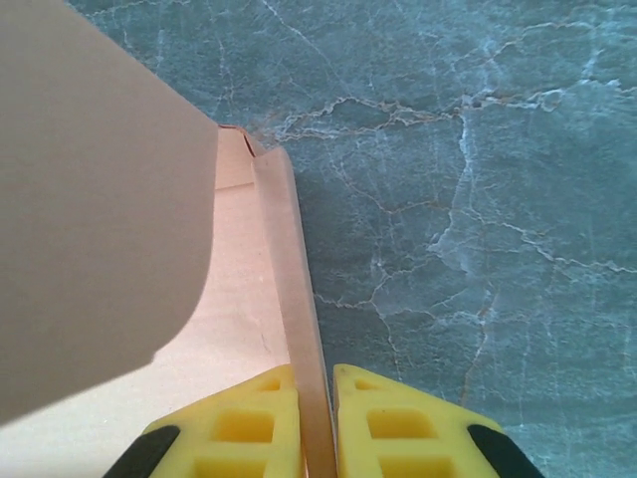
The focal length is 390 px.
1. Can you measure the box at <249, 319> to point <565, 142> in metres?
About 0.11 meters
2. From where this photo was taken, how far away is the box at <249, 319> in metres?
About 0.12 meters
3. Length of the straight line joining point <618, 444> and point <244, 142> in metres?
About 0.14 meters
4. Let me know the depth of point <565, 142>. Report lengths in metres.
About 0.11 meters
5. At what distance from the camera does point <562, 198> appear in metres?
About 0.11 meters
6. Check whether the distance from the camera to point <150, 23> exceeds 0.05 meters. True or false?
True
